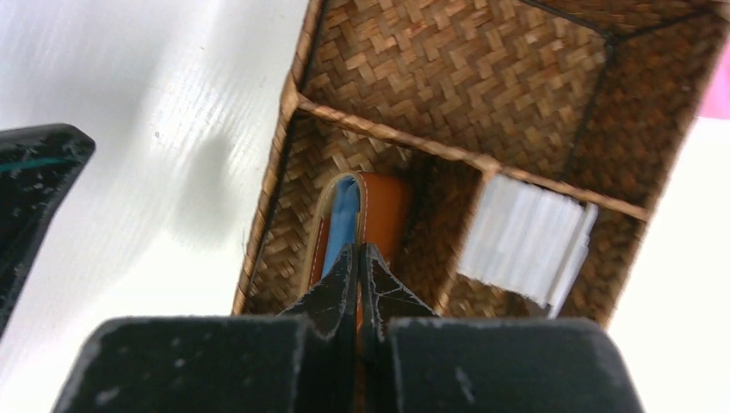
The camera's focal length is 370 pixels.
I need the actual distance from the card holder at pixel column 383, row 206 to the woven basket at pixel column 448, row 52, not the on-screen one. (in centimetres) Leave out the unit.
10.6
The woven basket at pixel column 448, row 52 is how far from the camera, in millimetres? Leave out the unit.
227
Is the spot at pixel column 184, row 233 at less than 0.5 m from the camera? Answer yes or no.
Yes.
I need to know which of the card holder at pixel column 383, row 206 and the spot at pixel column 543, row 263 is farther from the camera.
card holder at pixel column 383, row 206
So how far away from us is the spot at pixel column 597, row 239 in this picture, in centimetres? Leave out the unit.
20.2
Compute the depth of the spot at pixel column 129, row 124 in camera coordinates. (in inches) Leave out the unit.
8.4
